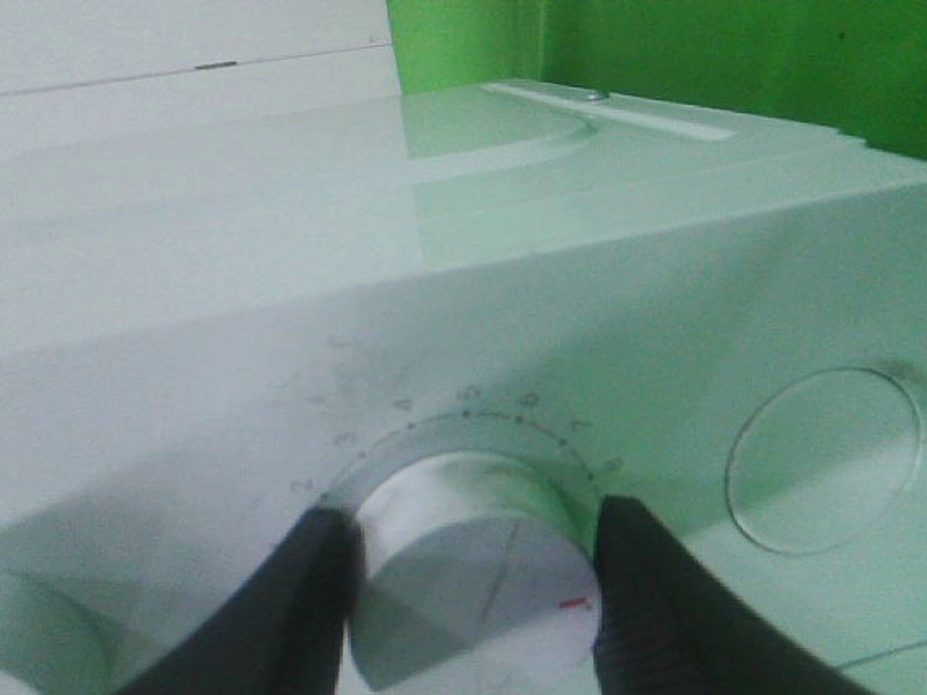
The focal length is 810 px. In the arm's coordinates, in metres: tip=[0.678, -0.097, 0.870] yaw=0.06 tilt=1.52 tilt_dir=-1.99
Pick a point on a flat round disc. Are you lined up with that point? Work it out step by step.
Flat round disc: at (822, 459)
Spot straight below the gripper: (460, 567)
Offset right in the picture ≈ -0.009 m (measured parallel to the ground, though from here the point appears right of the landing spot)
Offset up in the picture ≈ -0.010 m (measured parallel to the ground, though from here the point appears above the landing spot)
Picture right, in the arm's axes = (cos(yaw), sin(yaw)) = (cos(0.06), sin(0.06)) = (0.998, 0.060)
Picture up, in the arm's axes = (-sin(yaw), cos(yaw)) = (-0.060, 0.998)
Move = offset right * picture right + offset up * picture up = -0.009 * (0.998, 0.060) + (-0.010) * (-0.060, 0.998) = (-0.008, -0.011) m
Target = tip + move = (0.678, -0.097) + (-0.008, -0.011) = (0.670, -0.108) m
Distance to move = sqrt((-0.008)^2 + (-0.011)^2) = 0.014 m
Lined up (within 0.02 m)? 0.014 < 0.02, so yes
